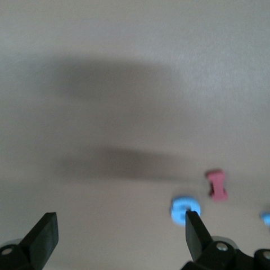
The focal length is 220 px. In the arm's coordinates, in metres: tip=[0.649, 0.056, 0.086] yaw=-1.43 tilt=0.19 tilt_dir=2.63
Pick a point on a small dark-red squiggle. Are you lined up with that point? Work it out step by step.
Small dark-red squiggle: pixel (217, 184)
Going straight down, the gripper lands at: (134, 171)
Gap right in the picture ≈ 0.088 m
Gap up in the picture ≈ -0.009 m
Picture right, in the arm's axes = (cos(yaw), sin(yaw)) = (cos(-1.43), sin(-1.43)) = (0.140, -0.990)
Picture up, in the arm's axes = (-sin(yaw), cos(yaw)) = (0.990, 0.140)
Move = gap right * picture right + gap up * picture up = 0.088 * (0.140, -0.990) + (-0.009) * (0.990, 0.140) = (0.003, -0.088) m
Goal = tip + move = (0.649, 0.056) + (0.003, -0.088) = (0.652, -0.032) m
Distance to move = sqrt(0.003^2 + (-0.088)^2) = 0.088 m
Lined up (within 0.02 m)? 0.088 >= 0.02, so no
